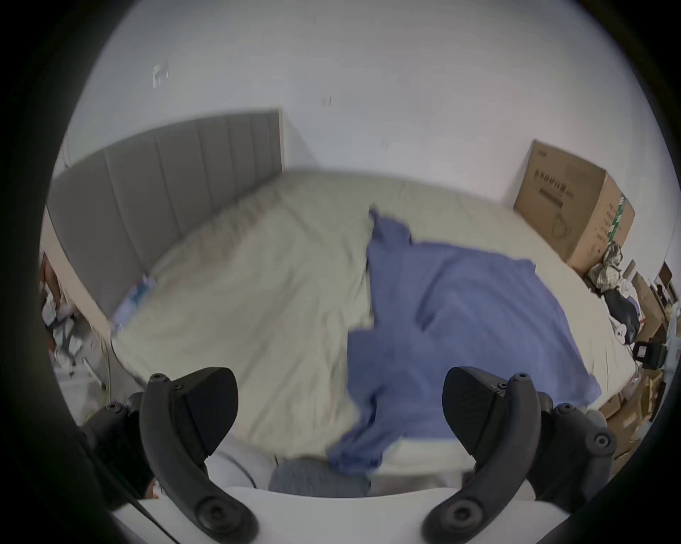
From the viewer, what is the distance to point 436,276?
40.9cm

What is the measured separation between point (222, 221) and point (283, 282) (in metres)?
0.37

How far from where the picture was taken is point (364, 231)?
52.9 centimetres

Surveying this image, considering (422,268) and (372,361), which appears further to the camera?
(422,268)

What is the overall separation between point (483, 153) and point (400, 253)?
99.8cm

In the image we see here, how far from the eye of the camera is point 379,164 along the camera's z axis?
3.361 feet

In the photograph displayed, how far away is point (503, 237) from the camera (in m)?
0.59

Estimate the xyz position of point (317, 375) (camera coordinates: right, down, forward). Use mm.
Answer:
(-31, 141, 251)

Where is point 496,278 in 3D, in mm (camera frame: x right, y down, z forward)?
(397, 14, 416)

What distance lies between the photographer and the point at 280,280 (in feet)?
1.25

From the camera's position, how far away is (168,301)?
319 millimetres

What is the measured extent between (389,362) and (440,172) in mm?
1121

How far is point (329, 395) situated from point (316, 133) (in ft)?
3.94

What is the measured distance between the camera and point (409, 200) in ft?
2.37

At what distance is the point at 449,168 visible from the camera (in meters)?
0.94

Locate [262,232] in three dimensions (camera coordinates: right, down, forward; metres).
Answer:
(-0.210, -0.107, 0.508)

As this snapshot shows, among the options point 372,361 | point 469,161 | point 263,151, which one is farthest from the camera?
point 469,161

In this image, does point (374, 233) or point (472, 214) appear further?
point (472, 214)

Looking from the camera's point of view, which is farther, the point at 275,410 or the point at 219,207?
the point at 219,207

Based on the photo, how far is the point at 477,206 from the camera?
79.3 cm

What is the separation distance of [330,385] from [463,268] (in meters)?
0.40

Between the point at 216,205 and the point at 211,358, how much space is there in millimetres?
555

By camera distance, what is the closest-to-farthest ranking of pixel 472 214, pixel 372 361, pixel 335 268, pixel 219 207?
pixel 372 361, pixel 335 268, pixel 219 207, pixel 472 214
